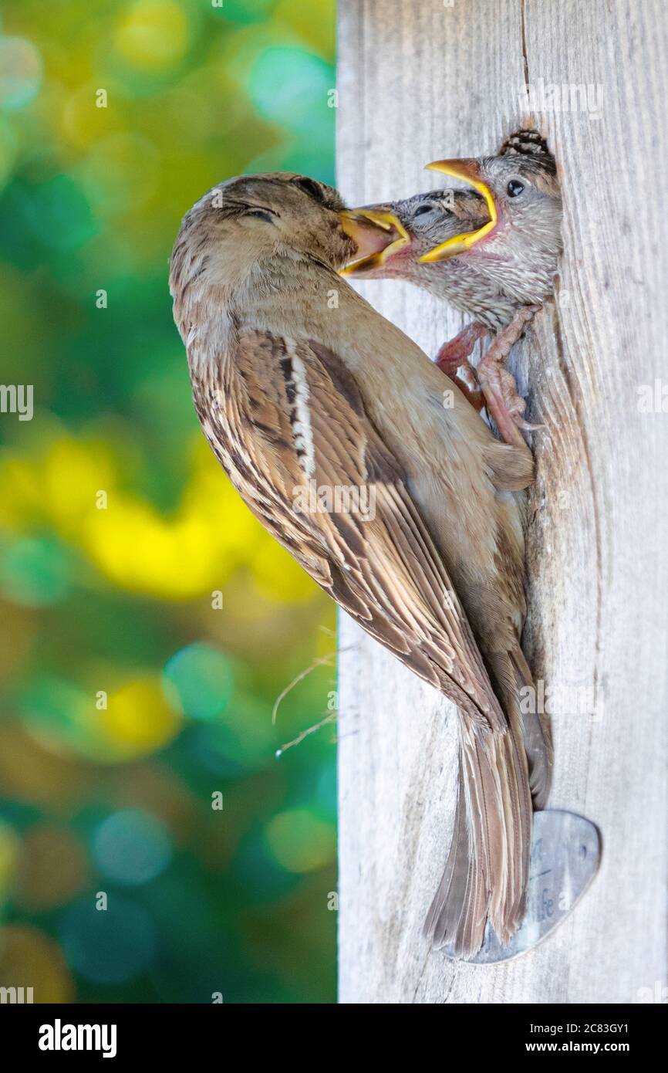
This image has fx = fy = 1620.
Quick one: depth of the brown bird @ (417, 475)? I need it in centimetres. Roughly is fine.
28 centimeters
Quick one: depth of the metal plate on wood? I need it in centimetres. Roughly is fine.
28 centimeters
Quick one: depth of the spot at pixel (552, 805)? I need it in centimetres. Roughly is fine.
28 centimeters
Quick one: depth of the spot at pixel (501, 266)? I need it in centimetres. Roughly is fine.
29 centimeters
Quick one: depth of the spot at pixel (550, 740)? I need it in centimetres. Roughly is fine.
28 centimeters
